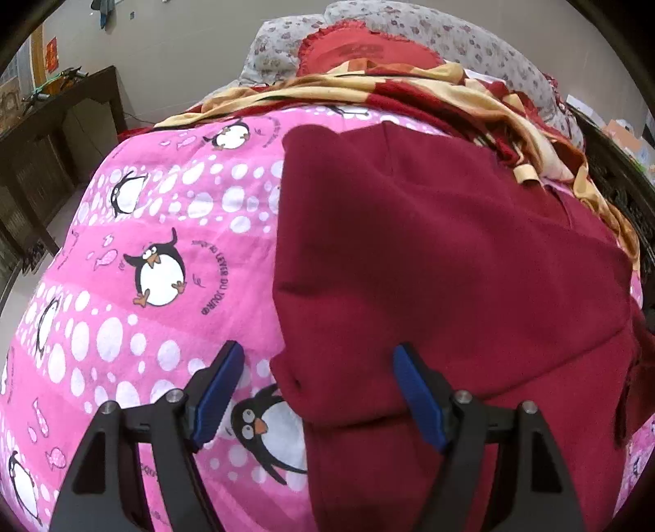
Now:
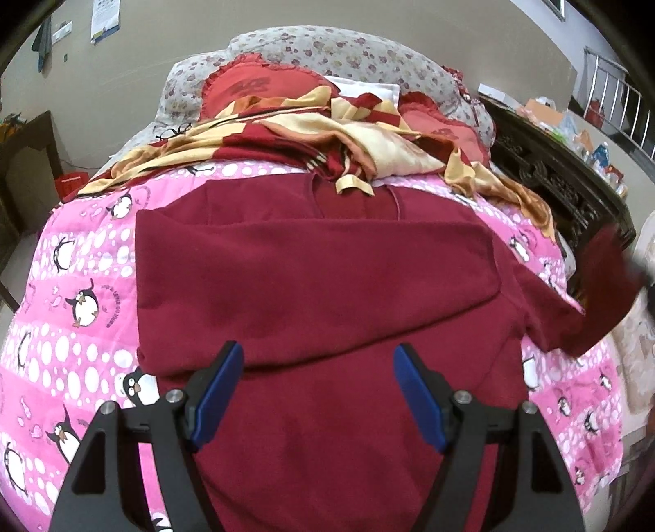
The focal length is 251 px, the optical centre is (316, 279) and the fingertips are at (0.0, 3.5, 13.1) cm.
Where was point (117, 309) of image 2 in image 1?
[222, 283]
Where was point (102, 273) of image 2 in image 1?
[195, 222]
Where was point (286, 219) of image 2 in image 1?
[494, 200]
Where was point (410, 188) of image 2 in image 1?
[569, 196]
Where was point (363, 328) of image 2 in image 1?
[557, 350]
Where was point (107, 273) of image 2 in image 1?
[204, 222]
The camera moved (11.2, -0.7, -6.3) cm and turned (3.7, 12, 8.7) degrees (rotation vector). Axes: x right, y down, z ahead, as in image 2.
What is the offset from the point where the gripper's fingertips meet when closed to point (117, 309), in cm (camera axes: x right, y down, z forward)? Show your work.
In image 1: (222, 283)
Lens distortion: too large to triangulate
Depth by eye ≈ 18.3 cm
Right of the camera ≈ -19.0 cm
Down from the camera ≈ 2.8 cm
Offset = (right, down, depth) - fingertips = (-19.0, 2.8, 18.3) - (0.0, 3.5, 13.1) = (-19.0, -0.7, 5.2) cm
If I closed now, would that point be between the fingertips? no
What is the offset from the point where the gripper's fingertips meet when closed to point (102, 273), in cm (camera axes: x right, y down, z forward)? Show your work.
In image 1: (195, 222)
Lens distortion: too large to triangulate
Depth by eye ≈ 19.6 cm
Right of the camera ≈ -22.9 cm
Down from the camera ≈ -0.7 cm
Offset = (right, down, depth) - fingertips = (-22.9, -0.7, 19.6) - (0.0, 3.5, 13.1) = (-22.9, -4.2, 6.5) cm
If I closed now, would that point be between the fingertips? no
